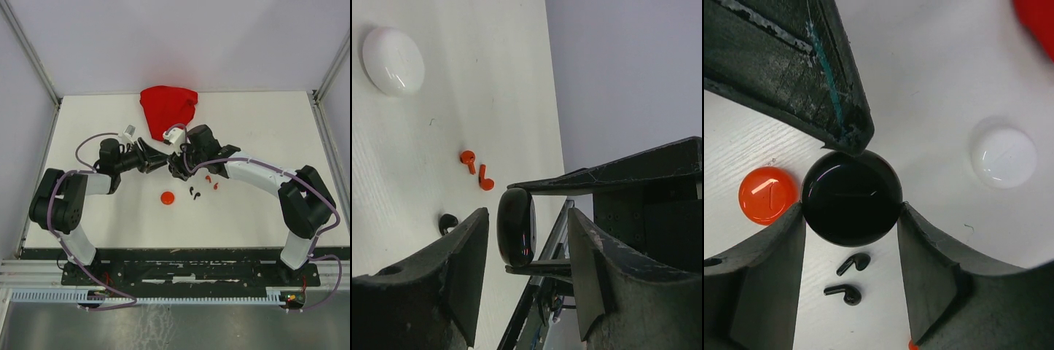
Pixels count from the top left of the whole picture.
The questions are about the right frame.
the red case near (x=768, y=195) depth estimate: 222 millimetres
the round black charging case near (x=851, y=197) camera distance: 128 millimetres
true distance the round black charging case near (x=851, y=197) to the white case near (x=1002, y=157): 148 millimetres
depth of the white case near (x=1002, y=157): 227 millimetres
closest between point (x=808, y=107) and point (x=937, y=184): Point (x=808, y=107)
